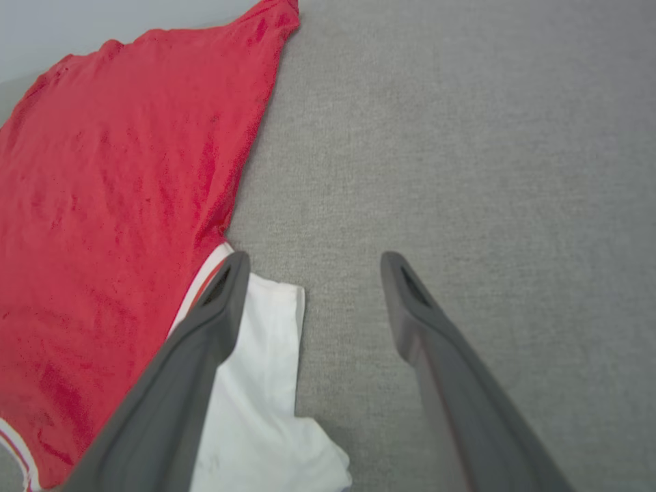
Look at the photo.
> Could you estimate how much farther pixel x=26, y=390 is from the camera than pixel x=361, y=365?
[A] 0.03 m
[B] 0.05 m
[A] 0.03 m
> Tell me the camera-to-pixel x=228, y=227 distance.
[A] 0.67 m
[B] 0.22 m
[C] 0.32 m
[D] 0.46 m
[B] 0.22 m
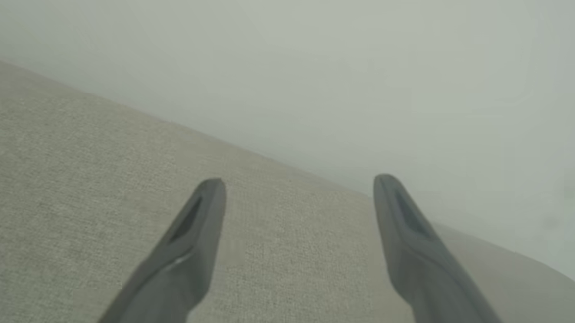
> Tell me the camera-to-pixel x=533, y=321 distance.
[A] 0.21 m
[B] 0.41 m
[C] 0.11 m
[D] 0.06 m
[B] 0.41 m
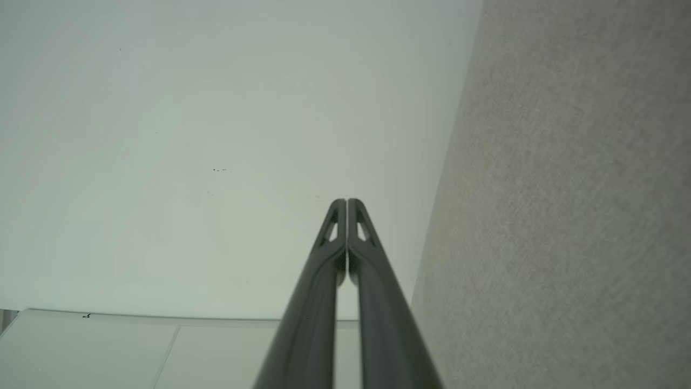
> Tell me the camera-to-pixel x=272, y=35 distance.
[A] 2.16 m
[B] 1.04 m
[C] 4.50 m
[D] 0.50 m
[D] 0.50 m
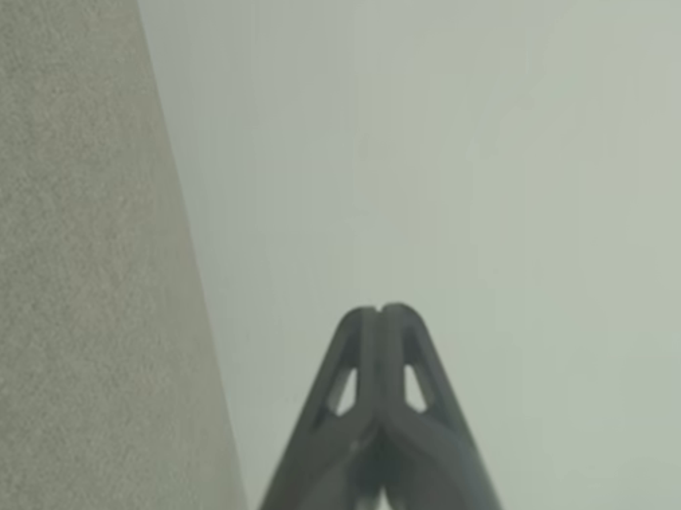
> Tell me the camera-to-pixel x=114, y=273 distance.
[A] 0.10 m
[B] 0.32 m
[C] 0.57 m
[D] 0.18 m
[B] 0.32 m
